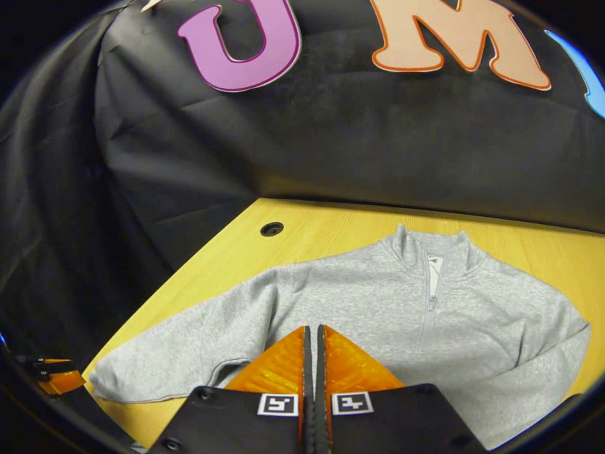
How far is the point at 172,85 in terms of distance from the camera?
0.401 m

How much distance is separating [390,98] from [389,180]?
0.185m

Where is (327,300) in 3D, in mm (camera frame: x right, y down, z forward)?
(36, 122, 323)

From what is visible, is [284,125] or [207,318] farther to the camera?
[284,125]

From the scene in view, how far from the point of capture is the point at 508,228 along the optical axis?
0.353m

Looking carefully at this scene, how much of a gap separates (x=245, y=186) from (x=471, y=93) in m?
0.563

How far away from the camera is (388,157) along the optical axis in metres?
0.403

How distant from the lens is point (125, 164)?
498 mm

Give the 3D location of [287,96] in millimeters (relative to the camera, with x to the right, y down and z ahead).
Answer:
(-33, -286, 385)

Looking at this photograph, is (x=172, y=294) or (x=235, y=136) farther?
(x=235, y=136)

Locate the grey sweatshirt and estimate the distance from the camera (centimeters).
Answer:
[372,306], 29.7 centimeters

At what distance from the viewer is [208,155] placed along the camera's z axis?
0.522 metres

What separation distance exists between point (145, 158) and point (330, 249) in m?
0.552

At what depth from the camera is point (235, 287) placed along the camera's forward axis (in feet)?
1.127

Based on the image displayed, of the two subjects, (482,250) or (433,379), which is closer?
(433,379)

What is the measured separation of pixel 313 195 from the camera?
0.551 metres

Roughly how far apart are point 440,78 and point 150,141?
670mm

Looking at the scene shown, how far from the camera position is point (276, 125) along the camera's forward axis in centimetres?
43.8
